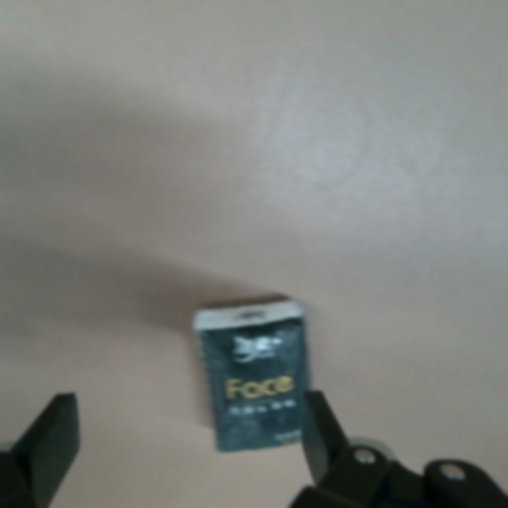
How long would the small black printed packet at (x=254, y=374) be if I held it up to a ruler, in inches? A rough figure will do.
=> 3
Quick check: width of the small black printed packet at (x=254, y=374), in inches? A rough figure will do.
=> 2
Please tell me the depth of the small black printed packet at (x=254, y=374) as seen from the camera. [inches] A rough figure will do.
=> 8
